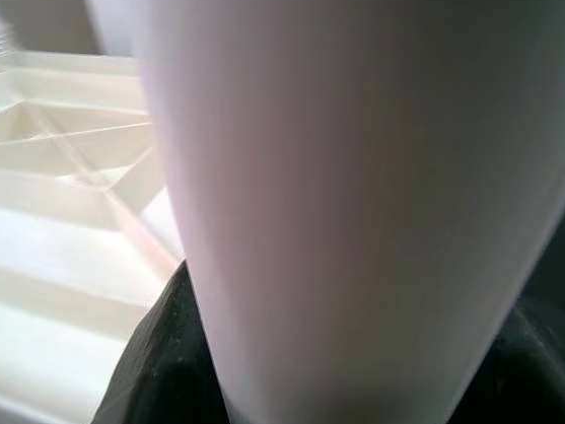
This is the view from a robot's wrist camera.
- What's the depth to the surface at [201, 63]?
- 1.8 inches
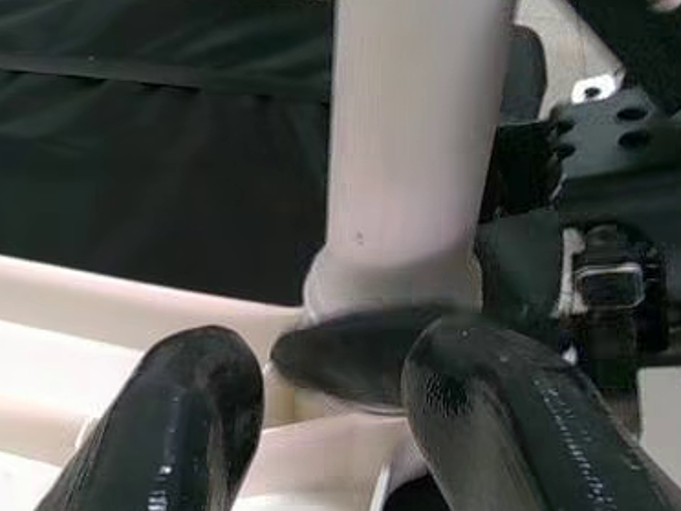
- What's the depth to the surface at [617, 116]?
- 6.9 inches
